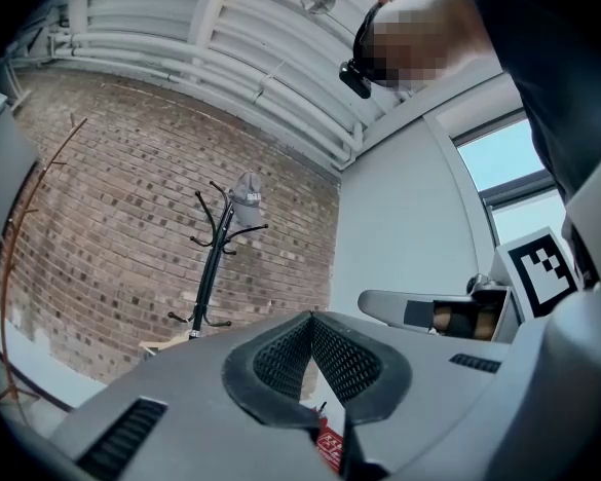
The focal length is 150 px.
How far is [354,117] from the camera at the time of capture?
133.4 centimetres

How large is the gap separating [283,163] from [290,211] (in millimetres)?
468

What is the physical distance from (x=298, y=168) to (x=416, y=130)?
1224 millimetres

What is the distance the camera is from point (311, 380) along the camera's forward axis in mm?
1068

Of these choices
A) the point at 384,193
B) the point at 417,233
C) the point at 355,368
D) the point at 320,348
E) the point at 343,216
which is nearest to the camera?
the point at 355,368

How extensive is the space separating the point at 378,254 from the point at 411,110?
4.517 ft

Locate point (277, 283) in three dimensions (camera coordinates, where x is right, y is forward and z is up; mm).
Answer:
(-161, 1078, -303)

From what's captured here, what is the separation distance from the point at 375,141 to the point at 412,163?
0.526 metres

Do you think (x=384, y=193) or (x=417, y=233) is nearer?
(x=417, y=233)

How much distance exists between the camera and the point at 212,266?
625 millimetres

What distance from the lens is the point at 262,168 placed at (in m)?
1.201

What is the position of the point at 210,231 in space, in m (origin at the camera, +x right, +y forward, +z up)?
(-0.562, 0.896, 0.052)

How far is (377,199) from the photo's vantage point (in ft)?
4.083

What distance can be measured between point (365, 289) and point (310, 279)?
0.432 meters

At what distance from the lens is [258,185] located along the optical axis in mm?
621

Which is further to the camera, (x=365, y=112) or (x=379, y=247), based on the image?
(x=365, y=112)

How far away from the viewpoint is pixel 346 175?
170.4cm

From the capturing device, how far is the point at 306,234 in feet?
4.291

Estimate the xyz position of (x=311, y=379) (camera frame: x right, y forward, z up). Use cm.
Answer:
(8.1, 107.0, -119.3)

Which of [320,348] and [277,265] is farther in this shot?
[277,265]

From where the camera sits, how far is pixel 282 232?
1.181m

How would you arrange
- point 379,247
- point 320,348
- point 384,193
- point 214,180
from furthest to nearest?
point 384,193 > point 379,247 > point 214,180 > point 320,348

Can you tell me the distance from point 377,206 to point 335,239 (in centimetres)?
50.7
